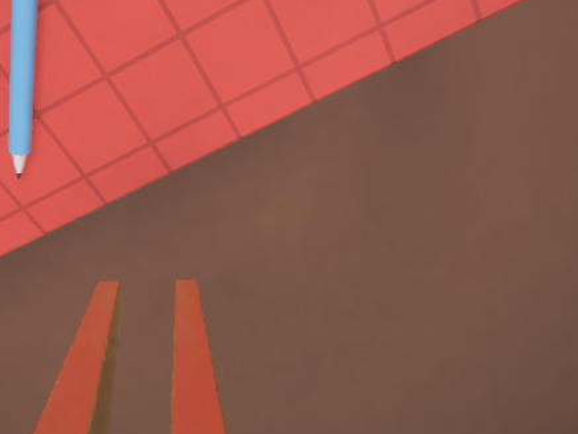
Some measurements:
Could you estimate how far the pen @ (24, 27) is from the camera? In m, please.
0.20
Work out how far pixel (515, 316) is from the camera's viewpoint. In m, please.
1.57
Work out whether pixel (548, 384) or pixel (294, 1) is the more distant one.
pixel (548, 384)
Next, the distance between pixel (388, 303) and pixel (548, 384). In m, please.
0.61
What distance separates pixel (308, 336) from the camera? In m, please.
1.51
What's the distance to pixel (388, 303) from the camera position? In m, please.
1.48
